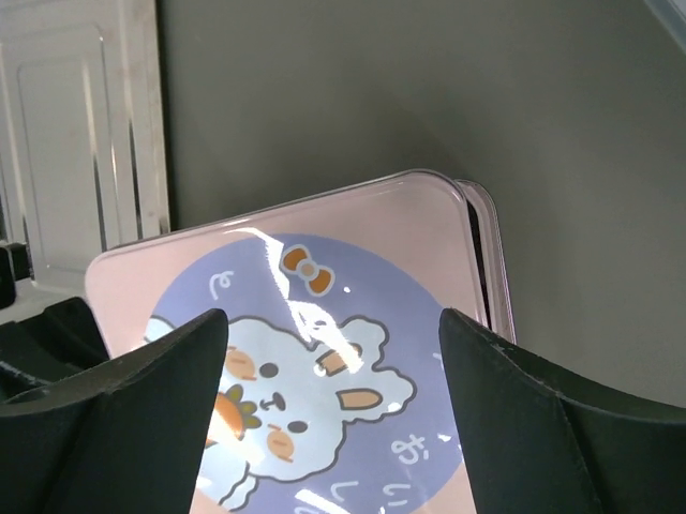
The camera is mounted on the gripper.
[request] The spot at pixel (x=357, y=447) — depth?
[reply] Approx. 19.4 cm
[request] Is the camera closer to the spot at pixel (x=148, y=127) than to the spot at pixel (x=273, y=18)?
[reply] Nope
[request] Tell me how far into the scene the spot at pixel (x=387, y=141) sits, measured from the camera.
[reply] Approx. 24.3 cm
[request] In the actual world, the spot at pixel (x=665, y=39) is how far from the spot at pixel (x=387, y=141)?
[reply] Approx. 13.5 cm
[request] Estimate, in the real 3D scene, the distance from the spot at pixel (x=357, y=447) to the spot at pixel (x=148, y=127).
[reply] Approx. 26.6 cm
[request] How far away from the viewer does the spot at pixel (x=304, y=137) sit?
[reply] Approx. 26.3 cm
[request] How far from the camera would you say the spot at pixel (x=665, y=39) is?
[reply] Approx. 18.8 cm
